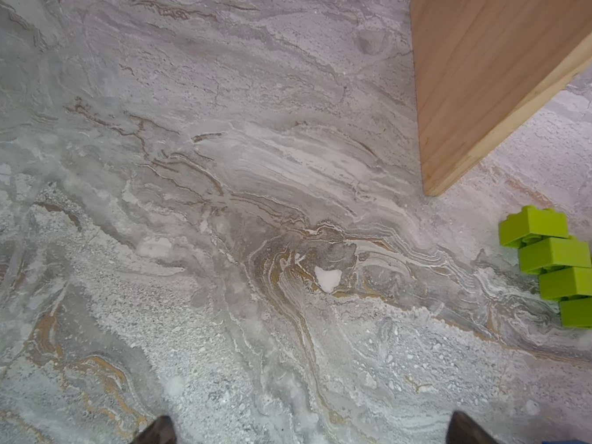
Operator: If this photo were printed across a two-page spread, which page would the long green brick at x=575, y=283 be on, left or right?
Robot: right
Operator: Relative to the gripper in the camera image, which side does the long green brick at x=575, y=283 leave unoccupied, left or right?
Robot: left
